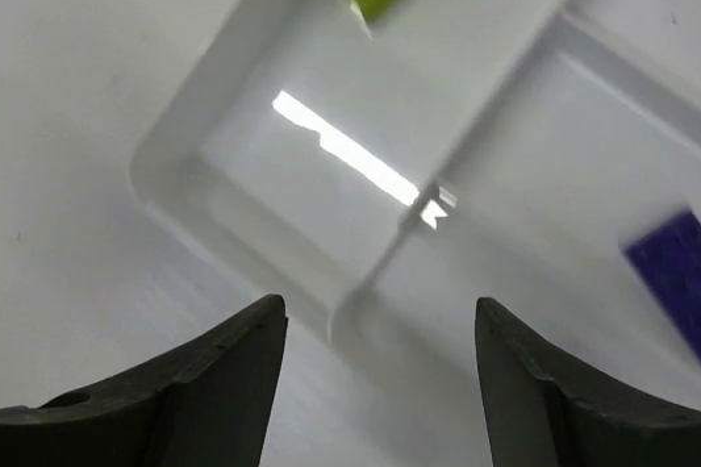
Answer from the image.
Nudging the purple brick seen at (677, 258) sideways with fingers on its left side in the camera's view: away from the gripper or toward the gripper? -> Away from the gripper.
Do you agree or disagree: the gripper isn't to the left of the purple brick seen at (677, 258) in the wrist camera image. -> Disagree.
